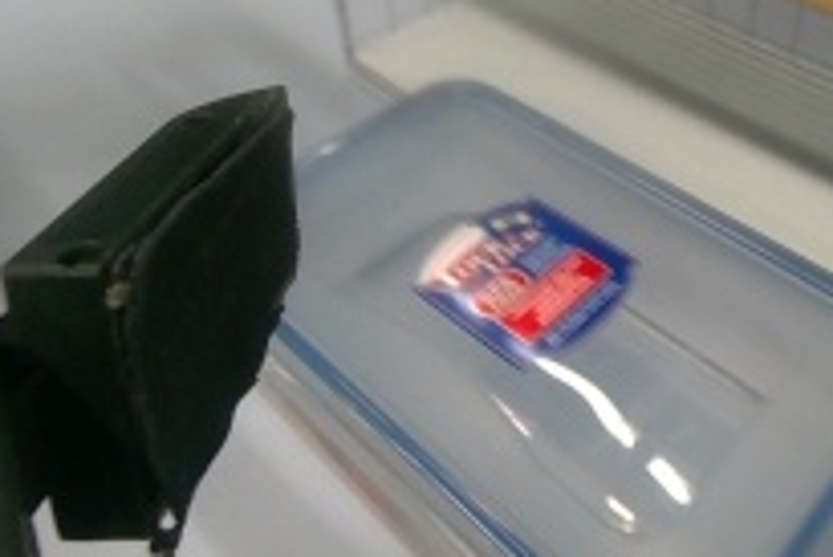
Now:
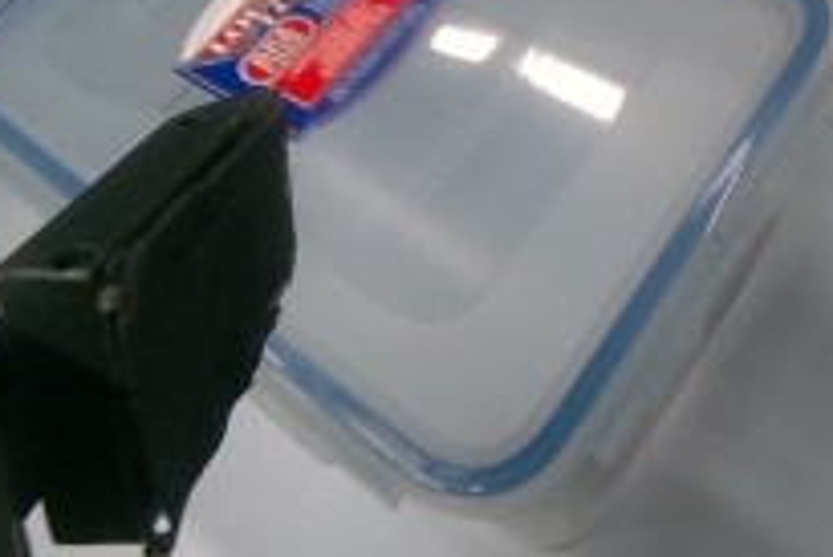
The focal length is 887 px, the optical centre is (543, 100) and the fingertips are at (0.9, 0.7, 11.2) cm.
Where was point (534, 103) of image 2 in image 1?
[702, 387]
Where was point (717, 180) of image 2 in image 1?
out of view
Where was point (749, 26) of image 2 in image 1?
out of view
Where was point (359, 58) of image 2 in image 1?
[568, 315]
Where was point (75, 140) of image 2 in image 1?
[336, 342]
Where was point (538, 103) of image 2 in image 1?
[705, 388]
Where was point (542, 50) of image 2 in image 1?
[707, 345]
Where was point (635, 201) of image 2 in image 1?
[776, 485]
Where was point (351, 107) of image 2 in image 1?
[564, 352]
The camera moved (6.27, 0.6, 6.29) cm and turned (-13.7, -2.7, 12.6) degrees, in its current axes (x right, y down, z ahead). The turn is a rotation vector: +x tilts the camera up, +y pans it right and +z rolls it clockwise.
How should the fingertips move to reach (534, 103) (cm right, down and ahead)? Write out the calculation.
In image 1: (702, 387)
Lens distortion: small
With the camera's turn undone = (702, 387) rotated by (13.7, 2.7, -12.6) degrees = (772, 125)
Shift in x = 772 - 534 = 238 px
Pixels from centre = 772 - 543 = 229 px
Depth = (focal length × move right - pixels from centre × move ahead) / shift = (887 × 6.27 - 229 × 6.29) / 238 = (5561.49 - 1440.41) / 238 = 4121.08 / 238 = 17.3 cm
Right of the camera = (x - centre x) × depth / focal length = (534 - 543) × 17.3 / 887 = -0.2 cm
Down from the camera = (y - centre y) × depth / focal length = (103 - 100) × 17.3 / 887 = 0.1 cm
Offset = (right, down, depth) - fingertips = (-0.2, 0.1, 17.3) - (0.9, 0.7, 11.2) = (-1.1, -0.6, 6.1) cm
Between the fingers? no
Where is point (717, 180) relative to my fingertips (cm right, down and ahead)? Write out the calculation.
In image 1: out of view, so can't triangulate
Estimated depth ≈ 15.6 cm
Right of the camera = (x - centre x) × depth / focal length = (717 - 543) × 15.6 / 887 = 3.1 cm
Down from the camera = (y - centre y) × depth / focal length = (180 - 100) × 15.6 / 887 = 1.4 cm
Offset = (right, down, depth) - fingertips = (3.1, 1.4, 15.6) - (0.9, 0.7, 11.2) = (2.2, 0.7, 4.4) cm
Between the fingers? no
